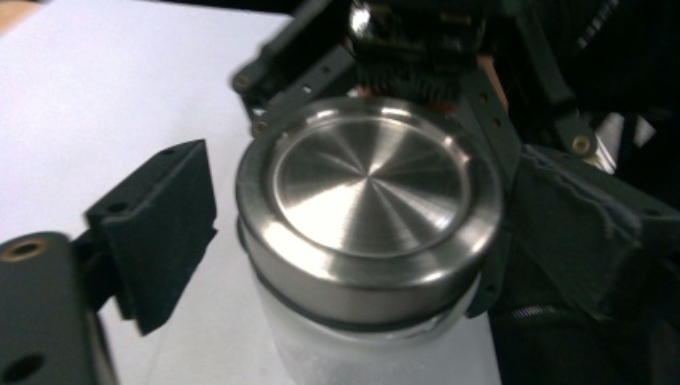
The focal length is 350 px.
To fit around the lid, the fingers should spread 2.5 inches.
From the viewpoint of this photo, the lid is 3.7 inches away.
